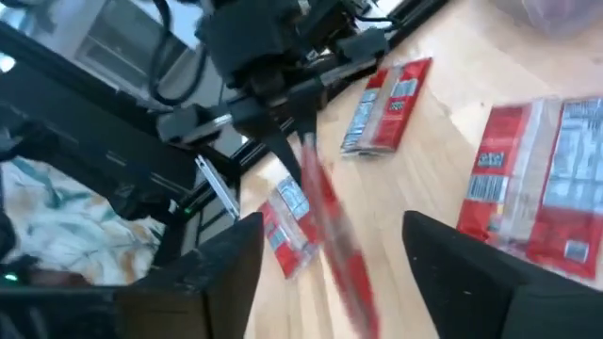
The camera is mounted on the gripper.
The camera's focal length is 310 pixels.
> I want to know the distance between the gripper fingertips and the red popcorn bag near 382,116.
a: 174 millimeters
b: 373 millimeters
b
